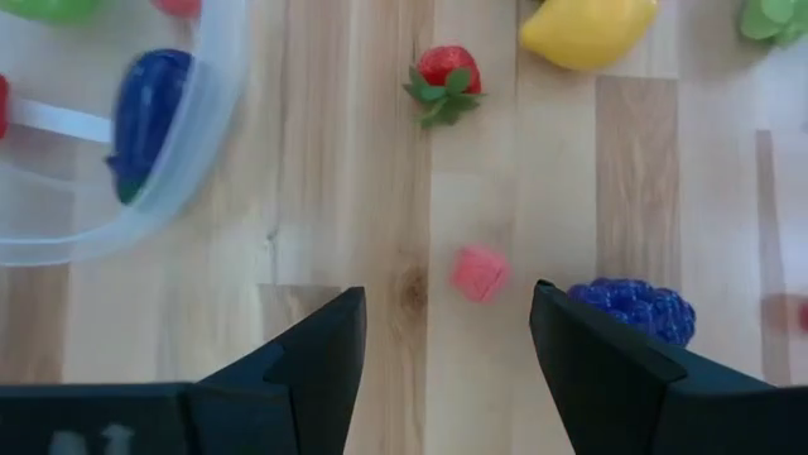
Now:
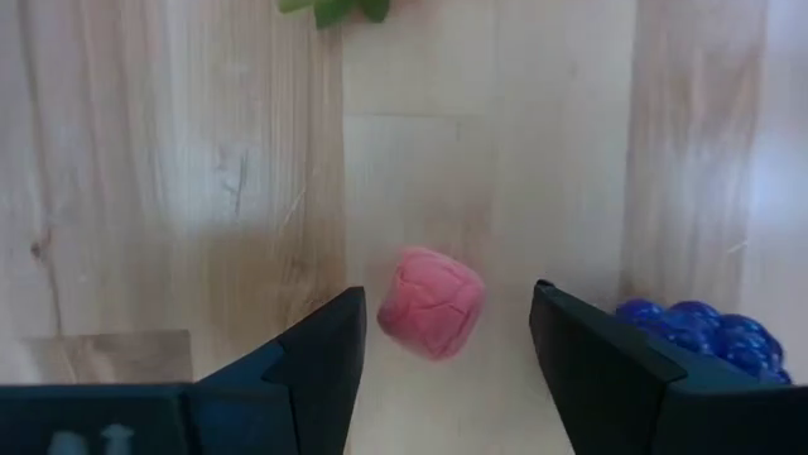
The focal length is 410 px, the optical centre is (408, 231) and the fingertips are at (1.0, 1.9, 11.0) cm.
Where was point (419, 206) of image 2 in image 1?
[472, 221]
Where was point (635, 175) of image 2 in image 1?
[602, 205]
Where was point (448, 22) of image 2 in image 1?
[488, 125]
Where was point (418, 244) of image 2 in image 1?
[471, 241]
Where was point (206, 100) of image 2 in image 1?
[361, 161]
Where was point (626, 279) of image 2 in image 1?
[600, 266]
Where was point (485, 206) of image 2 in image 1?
[510, 221]
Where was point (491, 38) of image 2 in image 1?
[513, 133]
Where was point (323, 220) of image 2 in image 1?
[418, 228]
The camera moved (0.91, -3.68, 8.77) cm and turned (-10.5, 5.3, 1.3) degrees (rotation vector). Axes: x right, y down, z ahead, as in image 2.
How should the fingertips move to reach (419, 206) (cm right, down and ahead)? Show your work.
Same point in image 1: (472, 221)
Lens distortion: small
With the camera's turn undone = (472, 221) rotated by (10.5, -5.3, -1.3) degrees = (433, 144)
Disparity in y = 144 − 206 = -62 px
Pixels from centre = 144 − 231 = -87 px
Depth = (focal length × move down − pixels from centre × move ahead) ÷ disparity = (410 × (-3.68) − (-87) × 8.77) ÷ (-62) = (-1508.8 − (-762.99)) ÷ (-62) = -745.81 ÷ (-62) = 12.0 cm
Right of the camera = (x − centre x) × depth ÷ focal length = (419 − 408) × 12.0 ÷ 410 = 0.3 cm
Down from the camera = (y − centre y) × depth ÷ focal length = (206 − 231) × 12.0 ÷ 410 = -0.7 cm
From the fingertips = (right, down, depth) − fingertips = (0.3, -0.7, 12.0) − (1.0, 1.9, 11.0) = (-0.7, -2.6, 1.0) cm
If I closed now, would that point be between the fingertips? no
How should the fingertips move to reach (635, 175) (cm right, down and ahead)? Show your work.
Same point in image 1: (602, 205)
Lens distortion: small
With the camera's turn undone = (602, 205) rotated by (10.5, -5.3, -1.3) degrees = (561, 126)
Disparity in x = 561 − 635 = -74 px
Pixels from centre = 561 − 408 = 153 px
Depth = (focal length × move right − pixels from centre × move ahead) ÷ disparity = (410 × 0.91 − 153 × 8.77) ÷ (-74) = (373.1 − 1341.81) ÷ (-74) = -968.71 ÷ (-74) = 13.1 cm
Right of the camera = (x − centre x) × depth ÷ focal length = (635 − 408) × 13.1 ÷ 410 = 7.3 cm
Down from the camera = (y − centre y) × depth ÷ focal length = (175 − 231) × 13.1 ÷ 410 = -1.8 cm
From the fingertips = (right, down, depth) − fingertips = (7.3, -1.8, 13.1) − (1.0, 1.9, 11.0) = (6.3, -3.7, 2.1) cm
If I closed now, would that point be between the fingertips? no
